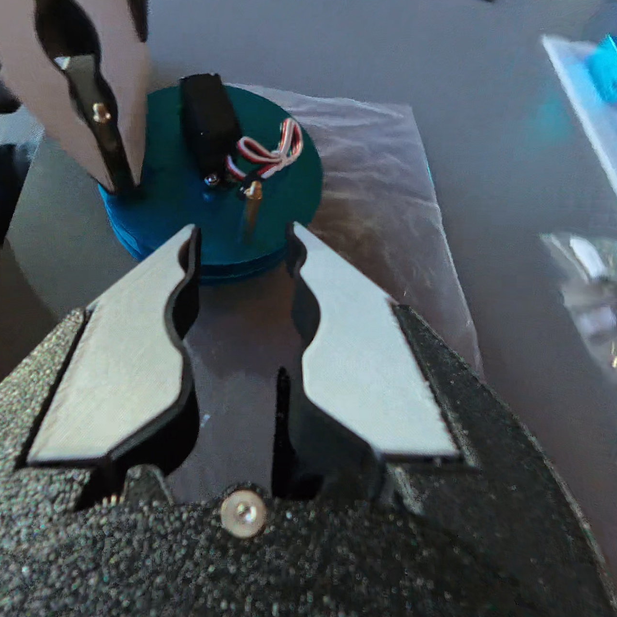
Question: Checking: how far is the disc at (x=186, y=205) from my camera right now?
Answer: 0.18 m.

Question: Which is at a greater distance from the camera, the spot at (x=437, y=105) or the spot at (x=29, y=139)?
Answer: The spot at (x=29, y=139).

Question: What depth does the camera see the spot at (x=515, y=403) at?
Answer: 0.25 m.

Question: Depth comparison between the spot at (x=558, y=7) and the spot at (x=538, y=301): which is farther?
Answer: The spot at (x=558, y=7).

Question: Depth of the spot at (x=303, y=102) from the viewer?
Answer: 0.29 m.

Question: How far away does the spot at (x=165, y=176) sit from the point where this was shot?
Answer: 0.18 m.

